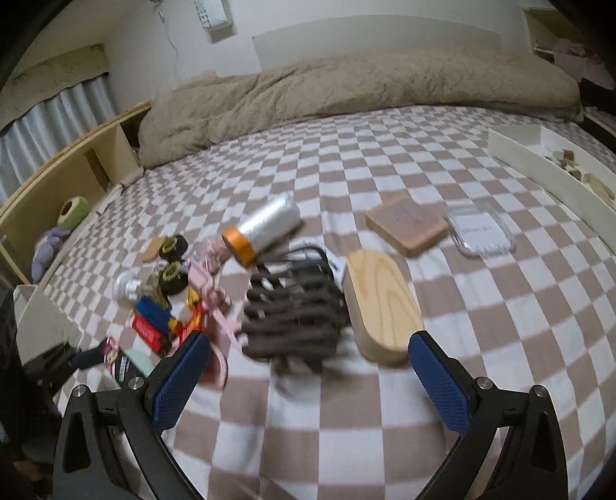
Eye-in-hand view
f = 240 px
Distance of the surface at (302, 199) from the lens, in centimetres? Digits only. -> 31.8
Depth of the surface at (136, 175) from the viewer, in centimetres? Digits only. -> 70.2
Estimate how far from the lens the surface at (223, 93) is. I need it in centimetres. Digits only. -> 65.2
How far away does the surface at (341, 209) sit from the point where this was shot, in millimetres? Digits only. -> 282
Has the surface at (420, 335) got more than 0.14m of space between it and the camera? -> no
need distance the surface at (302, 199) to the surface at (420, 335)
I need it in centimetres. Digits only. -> 26.1
